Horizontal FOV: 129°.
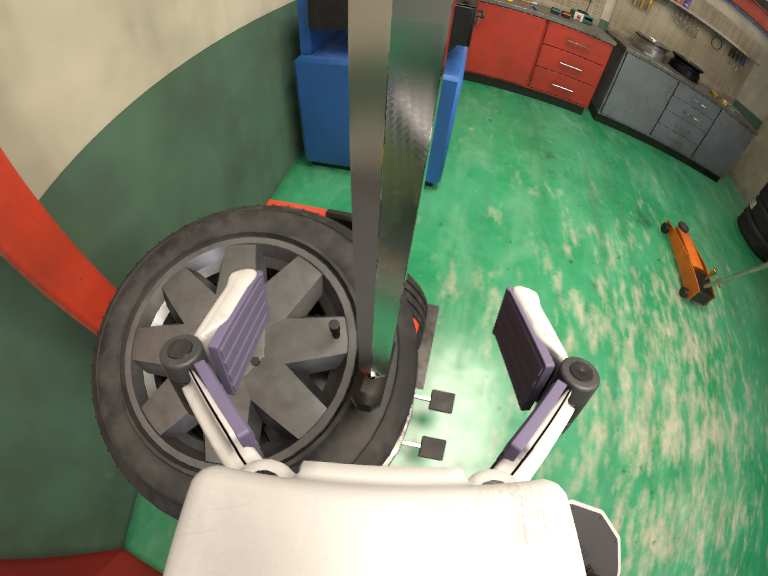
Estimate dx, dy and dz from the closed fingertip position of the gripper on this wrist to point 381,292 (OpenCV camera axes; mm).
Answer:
(-1, -3, 69)

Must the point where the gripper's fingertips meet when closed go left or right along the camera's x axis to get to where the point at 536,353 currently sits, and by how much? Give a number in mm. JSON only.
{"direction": "right", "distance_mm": 49}

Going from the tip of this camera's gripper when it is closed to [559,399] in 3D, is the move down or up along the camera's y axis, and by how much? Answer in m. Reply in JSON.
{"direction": "down", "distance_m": 0.026}

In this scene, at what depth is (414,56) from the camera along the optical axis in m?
0.086

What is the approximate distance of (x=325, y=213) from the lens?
1036 millimetres

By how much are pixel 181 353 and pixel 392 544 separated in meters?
0.078

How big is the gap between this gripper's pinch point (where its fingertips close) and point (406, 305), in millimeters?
379

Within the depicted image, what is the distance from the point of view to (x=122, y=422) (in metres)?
0.374

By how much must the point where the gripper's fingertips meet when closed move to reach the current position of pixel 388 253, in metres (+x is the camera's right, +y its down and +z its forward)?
(0.002, -0.023, 0.036)

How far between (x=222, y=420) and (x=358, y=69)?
0.364 ft

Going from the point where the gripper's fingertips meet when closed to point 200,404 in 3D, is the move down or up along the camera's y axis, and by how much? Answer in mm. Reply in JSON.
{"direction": "down", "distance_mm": 27}

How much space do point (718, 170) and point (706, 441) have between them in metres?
3.122

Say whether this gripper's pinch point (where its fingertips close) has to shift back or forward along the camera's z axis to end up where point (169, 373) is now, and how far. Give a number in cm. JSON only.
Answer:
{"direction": "back", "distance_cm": 5.2}

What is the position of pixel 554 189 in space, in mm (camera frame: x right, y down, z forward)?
(1105, -639, 1952)

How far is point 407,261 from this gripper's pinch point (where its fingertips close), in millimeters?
53

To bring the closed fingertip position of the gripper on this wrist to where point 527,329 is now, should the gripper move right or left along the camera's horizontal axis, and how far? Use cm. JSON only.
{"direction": "right", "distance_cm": 4.9}

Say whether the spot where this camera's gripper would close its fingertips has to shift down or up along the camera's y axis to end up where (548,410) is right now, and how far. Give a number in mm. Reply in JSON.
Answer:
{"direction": "down", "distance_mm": 27}

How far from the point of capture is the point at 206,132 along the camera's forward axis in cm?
106.1

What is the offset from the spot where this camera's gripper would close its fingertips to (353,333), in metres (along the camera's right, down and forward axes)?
(-0.044, 0.060, 0.347)

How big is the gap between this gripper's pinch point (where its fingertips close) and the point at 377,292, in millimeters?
68
